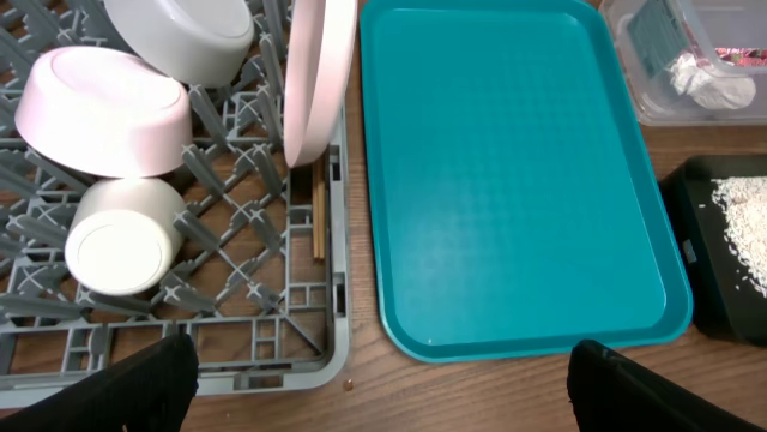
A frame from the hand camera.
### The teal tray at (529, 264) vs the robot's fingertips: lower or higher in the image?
higher

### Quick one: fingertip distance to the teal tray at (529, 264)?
317 mm

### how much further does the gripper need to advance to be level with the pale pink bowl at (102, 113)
195 mm

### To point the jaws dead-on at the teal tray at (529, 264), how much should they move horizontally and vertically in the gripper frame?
right: 141 mm, then down: 136 mm

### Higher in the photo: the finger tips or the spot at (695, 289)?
the spot at (695, 289)

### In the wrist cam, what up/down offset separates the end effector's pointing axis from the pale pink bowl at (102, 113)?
up: 20 mm

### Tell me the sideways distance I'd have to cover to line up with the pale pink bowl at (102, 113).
left: 191 mm

